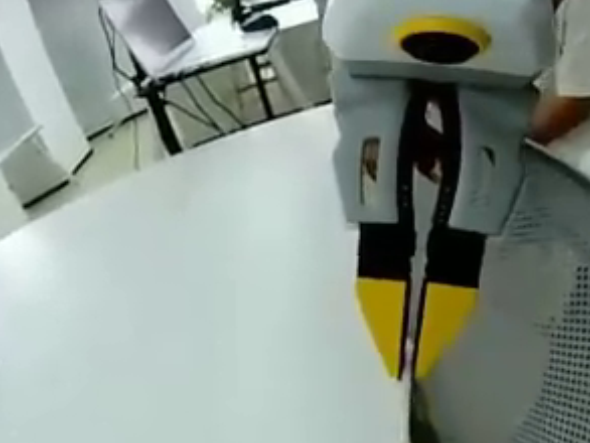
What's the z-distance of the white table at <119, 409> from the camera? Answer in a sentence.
In camera coordinates, the white table at <119, 409> has a depth of 36.3cm.
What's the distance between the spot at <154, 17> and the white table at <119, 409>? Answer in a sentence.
The distance separating the spot at <154, 17> and the white table at <119, 409> is roughly 89.7cm.
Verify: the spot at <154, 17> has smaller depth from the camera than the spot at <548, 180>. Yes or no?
No
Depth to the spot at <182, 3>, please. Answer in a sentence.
The picture puts the spot at <182, 3> at a depth of 385.4cm.
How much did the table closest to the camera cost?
Can't tell from the photo.
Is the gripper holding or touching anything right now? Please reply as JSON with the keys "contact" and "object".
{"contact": "yes", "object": "rim of a grey perforated basket"}
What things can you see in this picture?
I can see a grey gripper with yellow tips, a white table with a curved edge, a grey perforated basket, part of a person's arm, and a desk with dark legs and cables in the background.
